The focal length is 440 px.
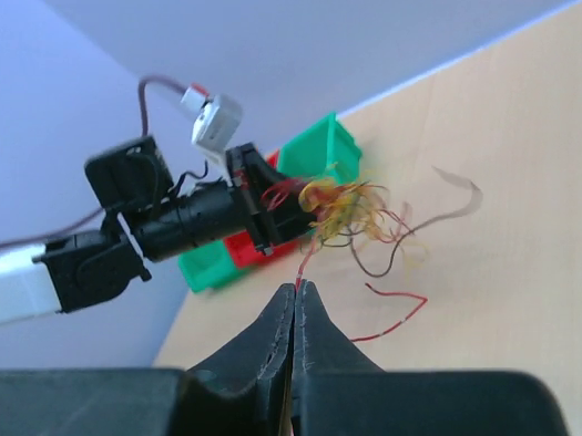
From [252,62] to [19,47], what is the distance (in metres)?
0.420

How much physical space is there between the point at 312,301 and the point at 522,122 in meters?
0.476

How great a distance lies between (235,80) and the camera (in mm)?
887

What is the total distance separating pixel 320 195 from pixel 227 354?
0.361 meters

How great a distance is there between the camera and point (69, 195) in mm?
828

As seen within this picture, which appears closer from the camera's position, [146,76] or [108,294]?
[108,294]

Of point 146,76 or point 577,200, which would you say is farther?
point 146,76

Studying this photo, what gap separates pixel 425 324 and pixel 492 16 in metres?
0.469

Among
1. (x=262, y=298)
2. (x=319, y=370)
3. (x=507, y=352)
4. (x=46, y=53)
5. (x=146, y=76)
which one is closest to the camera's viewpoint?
(x=319, y=370)

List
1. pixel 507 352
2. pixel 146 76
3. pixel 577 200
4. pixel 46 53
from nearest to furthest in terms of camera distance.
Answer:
pixel 507 352 < pixel 577 200 < pixel 46 53 < pixel 146 76

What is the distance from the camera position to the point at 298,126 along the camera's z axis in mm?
940

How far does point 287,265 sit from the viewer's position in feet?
2.199

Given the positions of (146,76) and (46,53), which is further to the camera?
(146,76)

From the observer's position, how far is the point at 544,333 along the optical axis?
1.115 feet

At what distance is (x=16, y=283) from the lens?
1.226 ft

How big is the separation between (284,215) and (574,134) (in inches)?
12.15

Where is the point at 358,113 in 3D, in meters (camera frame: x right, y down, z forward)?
(0.123, -0.190, 0.801)

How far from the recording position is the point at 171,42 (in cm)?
85.7

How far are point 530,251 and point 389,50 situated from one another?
0.454 metres

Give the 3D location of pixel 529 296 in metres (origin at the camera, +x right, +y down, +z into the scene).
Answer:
(0.208, 0.068, 0.368)

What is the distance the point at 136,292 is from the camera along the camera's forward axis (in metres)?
0.869

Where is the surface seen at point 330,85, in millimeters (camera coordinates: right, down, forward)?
(75, -246, 822)

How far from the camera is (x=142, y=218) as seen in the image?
0.414m
